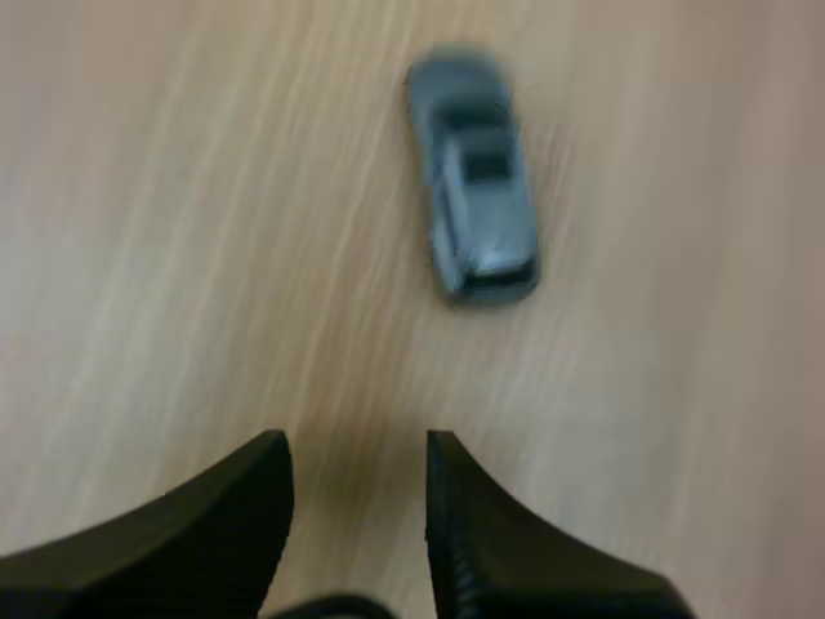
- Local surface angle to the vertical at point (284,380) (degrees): 90
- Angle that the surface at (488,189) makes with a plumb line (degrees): 89
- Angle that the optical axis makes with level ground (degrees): 83
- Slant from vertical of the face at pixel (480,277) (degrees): 58
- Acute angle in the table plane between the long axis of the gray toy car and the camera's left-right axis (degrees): 81
